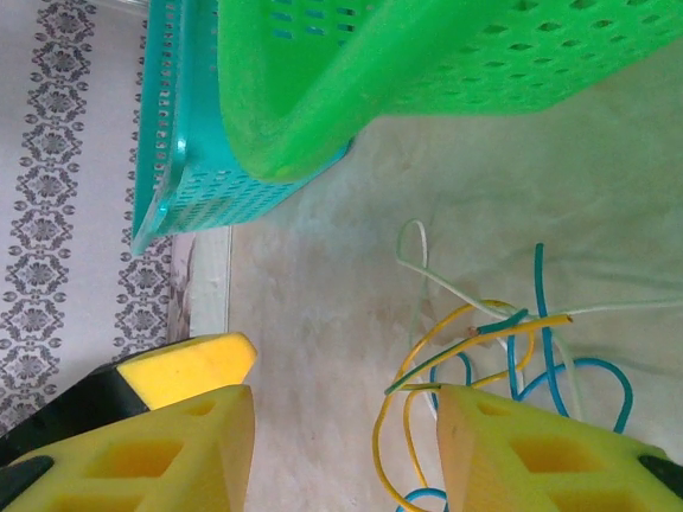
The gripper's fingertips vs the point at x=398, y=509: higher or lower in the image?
higher

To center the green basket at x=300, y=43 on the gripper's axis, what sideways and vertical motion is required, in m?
0.015 to the left / 0.061 up

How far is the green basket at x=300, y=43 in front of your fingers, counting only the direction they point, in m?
0.103

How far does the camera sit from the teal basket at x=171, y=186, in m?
0.219

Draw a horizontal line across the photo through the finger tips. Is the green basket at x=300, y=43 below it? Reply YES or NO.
NO

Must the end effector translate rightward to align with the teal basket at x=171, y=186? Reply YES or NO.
NO

